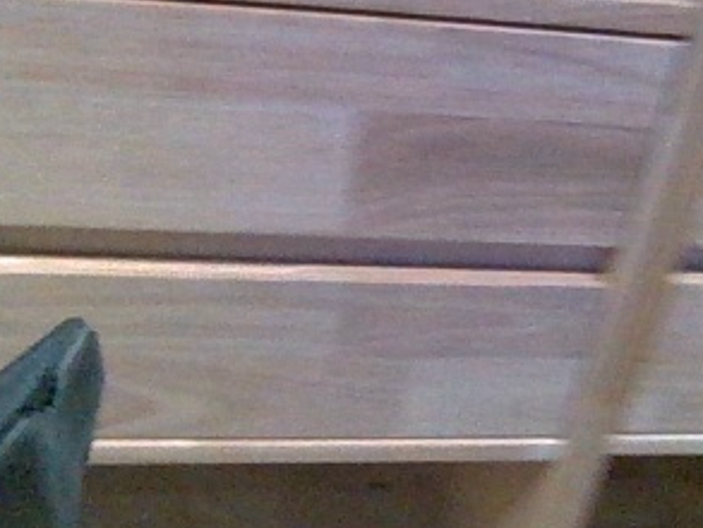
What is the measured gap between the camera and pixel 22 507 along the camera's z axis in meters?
0.087

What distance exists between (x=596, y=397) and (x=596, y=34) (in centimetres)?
24.9

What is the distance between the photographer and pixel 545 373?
0.593 meters

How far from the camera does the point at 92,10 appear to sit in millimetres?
428

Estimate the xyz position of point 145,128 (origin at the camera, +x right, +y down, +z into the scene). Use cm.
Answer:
(-10.0, -6.6, 46.5)

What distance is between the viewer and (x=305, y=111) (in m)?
0.467

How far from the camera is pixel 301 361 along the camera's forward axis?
56.5 cm

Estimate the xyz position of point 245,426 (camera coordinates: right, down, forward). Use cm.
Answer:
(-6.3, 9.6, 59.4)

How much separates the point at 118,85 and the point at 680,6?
27.5 centimetres

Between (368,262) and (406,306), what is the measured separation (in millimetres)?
33

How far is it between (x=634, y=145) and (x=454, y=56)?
4.53 inches

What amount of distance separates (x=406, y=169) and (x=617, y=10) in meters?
0.132

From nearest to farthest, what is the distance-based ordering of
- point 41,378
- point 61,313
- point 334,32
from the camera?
point 41,378
point 334,32
point 61,313

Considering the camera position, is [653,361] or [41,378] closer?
[41,378]

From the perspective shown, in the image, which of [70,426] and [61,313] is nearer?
[70,426]

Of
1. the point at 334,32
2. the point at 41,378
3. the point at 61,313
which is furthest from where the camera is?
the point at 61,313

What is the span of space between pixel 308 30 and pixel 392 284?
0.522 ft

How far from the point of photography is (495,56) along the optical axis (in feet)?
1.506

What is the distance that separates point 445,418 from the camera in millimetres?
609

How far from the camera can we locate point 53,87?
44.8 centimetres

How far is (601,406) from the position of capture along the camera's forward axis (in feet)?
2.028

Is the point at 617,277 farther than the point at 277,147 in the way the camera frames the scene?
Yes

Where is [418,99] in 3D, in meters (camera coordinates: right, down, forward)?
(0.033, -0.082, 0.470)
